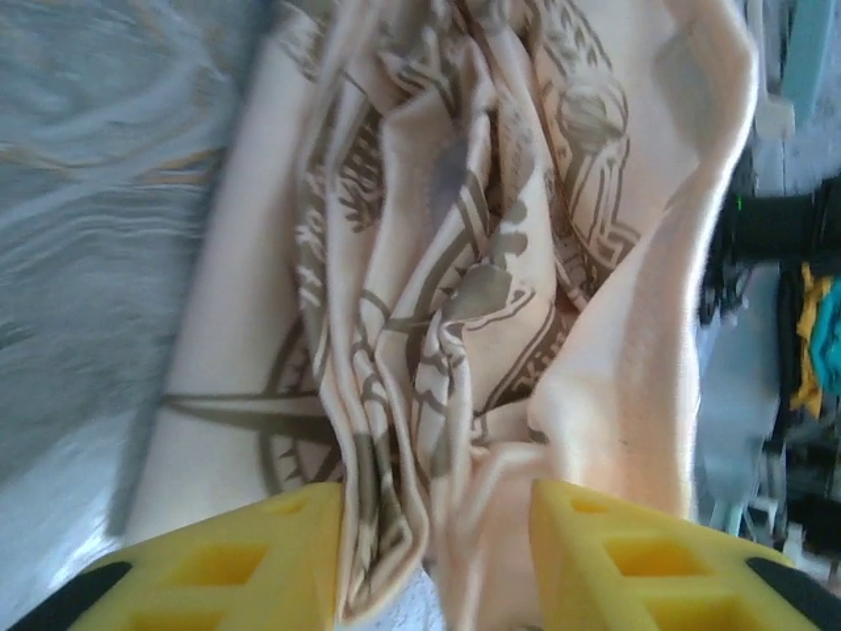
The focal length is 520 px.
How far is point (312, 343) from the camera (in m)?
0.110
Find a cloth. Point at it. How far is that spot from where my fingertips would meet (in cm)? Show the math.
Where the fingertips would meet: pixel (434, 510), depth ≈ 9.3 cm
Cloth: pixel (468, 335), depth ≈ 10.8 cm
Ahead = object depth − fingertip depth = 10.8 − 9.3 = 1.5 cm
Right of the fingertips ≈ 0.7 cm
Down from the fingertips ≈ -3.1 cm
Distance = √(ahead² + right² + down²) = √(1.5² + 0.7² + (-3.1)²) = 3.5 cm
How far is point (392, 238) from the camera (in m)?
0.116
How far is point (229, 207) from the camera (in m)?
0.122
